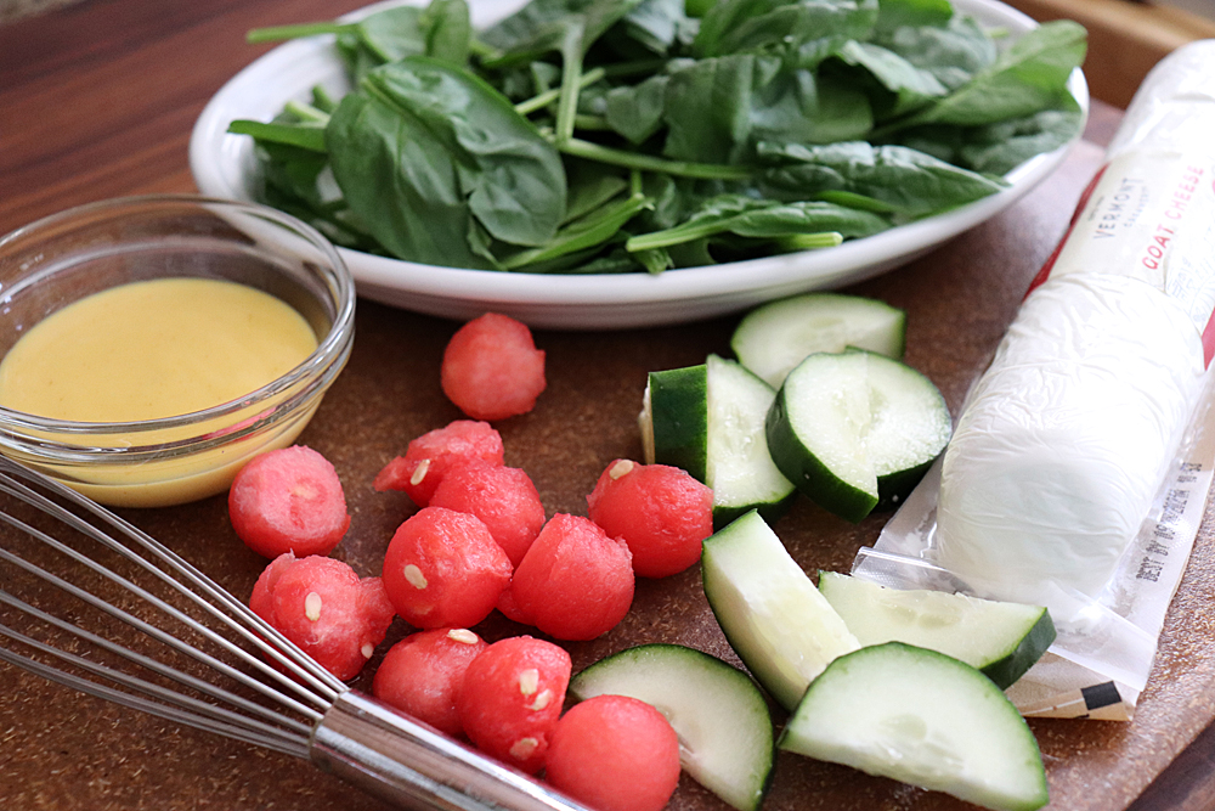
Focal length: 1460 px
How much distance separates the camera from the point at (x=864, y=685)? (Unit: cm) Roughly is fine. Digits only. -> 29
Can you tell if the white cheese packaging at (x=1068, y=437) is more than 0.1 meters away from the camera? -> Yes.
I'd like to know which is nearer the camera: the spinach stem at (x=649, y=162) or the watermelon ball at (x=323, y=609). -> watermelon ball
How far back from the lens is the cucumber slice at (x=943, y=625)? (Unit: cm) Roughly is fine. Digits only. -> 31
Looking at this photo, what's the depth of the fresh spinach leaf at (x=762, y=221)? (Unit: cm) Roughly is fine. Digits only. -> 39
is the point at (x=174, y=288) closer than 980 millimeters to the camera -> Yes.
